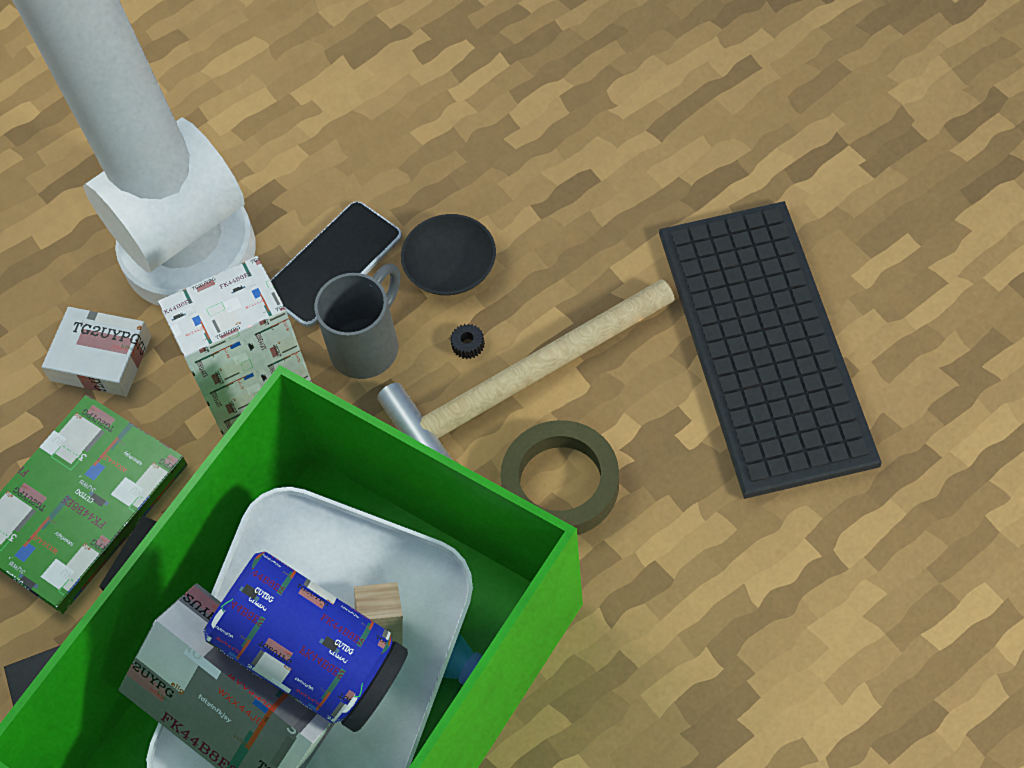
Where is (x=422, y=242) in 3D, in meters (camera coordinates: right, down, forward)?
(-0.090, -0.143, 1.663)

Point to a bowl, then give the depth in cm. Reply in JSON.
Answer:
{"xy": [448, 254], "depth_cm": 166.3}

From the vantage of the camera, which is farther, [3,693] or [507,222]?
[507,222]

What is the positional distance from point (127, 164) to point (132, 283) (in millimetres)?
178

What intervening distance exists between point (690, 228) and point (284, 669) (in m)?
0.64

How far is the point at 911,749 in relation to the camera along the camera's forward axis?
1397 millimetres

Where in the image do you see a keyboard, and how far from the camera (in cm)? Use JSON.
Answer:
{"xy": [768, 351], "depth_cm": 157.0}

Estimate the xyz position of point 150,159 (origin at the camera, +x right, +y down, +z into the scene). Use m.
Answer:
(-0.330, -0.205, 1.506)

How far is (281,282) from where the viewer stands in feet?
5.43

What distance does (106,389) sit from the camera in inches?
63.39

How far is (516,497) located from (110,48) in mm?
515

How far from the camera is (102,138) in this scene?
4.848 ft

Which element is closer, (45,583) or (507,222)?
(45,583)

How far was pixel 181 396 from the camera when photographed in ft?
5.28

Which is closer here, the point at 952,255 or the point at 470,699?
the point at 470,699

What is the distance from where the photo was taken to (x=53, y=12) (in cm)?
135.2

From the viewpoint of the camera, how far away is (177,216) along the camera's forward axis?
1556mm

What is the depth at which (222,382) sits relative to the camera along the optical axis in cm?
149.8

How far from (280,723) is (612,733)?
0.990 ft
